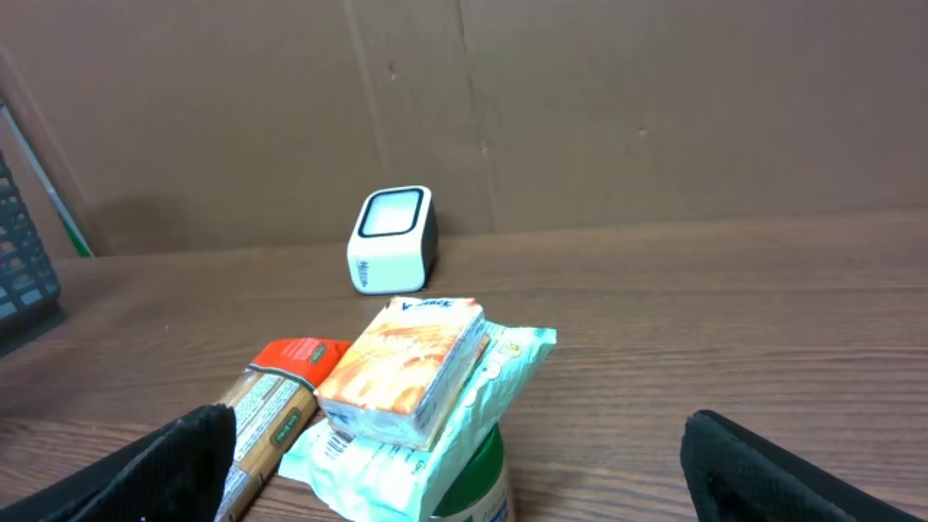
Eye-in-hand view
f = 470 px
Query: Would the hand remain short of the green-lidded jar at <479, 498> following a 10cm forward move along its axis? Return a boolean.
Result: false
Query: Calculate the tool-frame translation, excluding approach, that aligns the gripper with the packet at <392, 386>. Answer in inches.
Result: It's 1.1in to the left and 2.2in down in the gripper's frame.
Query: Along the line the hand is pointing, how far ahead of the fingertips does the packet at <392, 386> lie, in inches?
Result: That'd be 3.2in.
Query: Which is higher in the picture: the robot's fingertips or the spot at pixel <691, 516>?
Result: In the picture, the robot's fingertips appear higher than the spot at pixel <691, 516>.
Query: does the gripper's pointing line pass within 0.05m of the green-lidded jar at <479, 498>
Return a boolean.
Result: false
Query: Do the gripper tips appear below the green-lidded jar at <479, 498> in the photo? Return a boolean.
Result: False.
